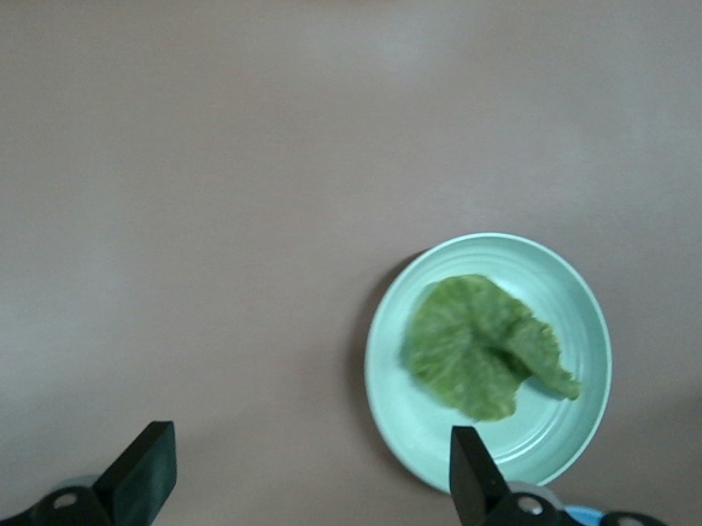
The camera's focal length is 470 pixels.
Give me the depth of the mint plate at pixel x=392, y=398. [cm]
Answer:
I'd estimate 34.8 centimetres.
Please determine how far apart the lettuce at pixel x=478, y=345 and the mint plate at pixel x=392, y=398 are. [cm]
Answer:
7.8 centimetres or so.
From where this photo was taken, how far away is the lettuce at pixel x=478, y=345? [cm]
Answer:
The lettuce at pixel x=478, y=345 sits about 36.1 centimetres away.
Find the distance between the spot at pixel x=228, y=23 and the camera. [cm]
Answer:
36.0 centimetres.
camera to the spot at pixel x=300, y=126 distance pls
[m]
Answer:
Estimated at 0.363 metres.
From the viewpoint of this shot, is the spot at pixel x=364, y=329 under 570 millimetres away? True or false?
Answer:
true
